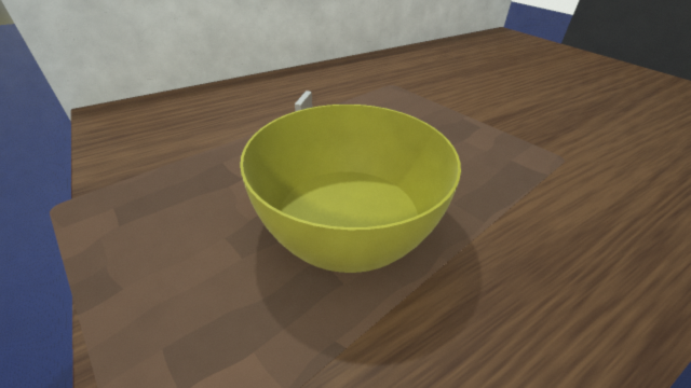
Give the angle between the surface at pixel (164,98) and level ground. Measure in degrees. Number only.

0

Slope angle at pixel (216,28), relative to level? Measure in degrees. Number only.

90

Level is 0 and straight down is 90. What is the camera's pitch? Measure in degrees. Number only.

40

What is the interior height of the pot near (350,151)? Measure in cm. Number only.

9.8

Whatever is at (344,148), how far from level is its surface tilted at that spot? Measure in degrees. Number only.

70

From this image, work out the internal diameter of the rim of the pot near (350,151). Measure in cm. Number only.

24.1

